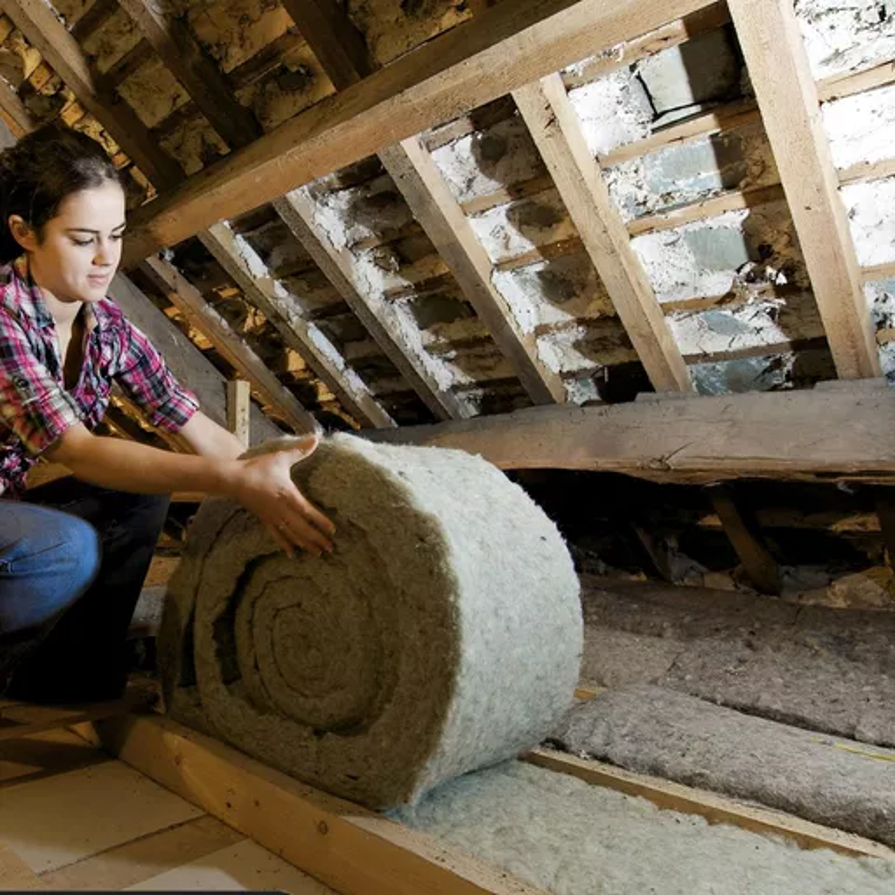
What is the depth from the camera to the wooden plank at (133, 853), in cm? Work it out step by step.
Opposite edges: (64, 889), (227, 826)
Actual size across the view ~ 31.2 cm
Size in pixels = sqrt((227 - 64)**2 + (889 - 826)**2) = 175 px
Focal length ~ 790 px
Depth = focal length * actual size / size in pixels = 790 * 31.2 / 175 = 140.8 cm
